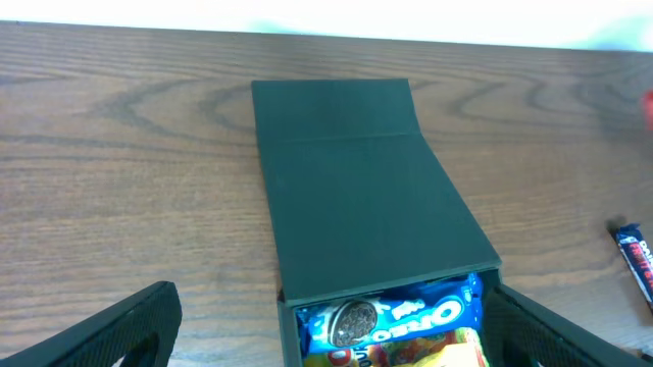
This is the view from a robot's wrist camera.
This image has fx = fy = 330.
The surface at [187, 317] appears at a camera distance of 30.3 cm.
The surface at [187, 317] and the surface at [380, 182] are 22.5 cm apart.
The distance between the lens and the surface at [62, 166] is 31.1 cm.
The surface at [277, 276] has a depth from the camera of 33.2 cm.
From the lens, the surface at [142, 189] is about 32.3 cm away.
Of the surface at [324, 182] and the surface at [493, 161], the more distant from the viewpoint is the surface at [493, 161].
A string stretched from the surface at [493, 161] to the surface at [142, 189] would measure 41.6 cm.
